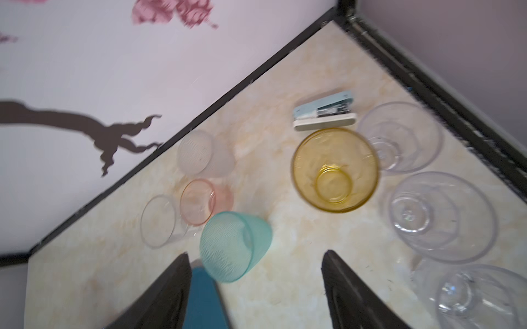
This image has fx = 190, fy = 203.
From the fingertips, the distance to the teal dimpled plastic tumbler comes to 156 mm.
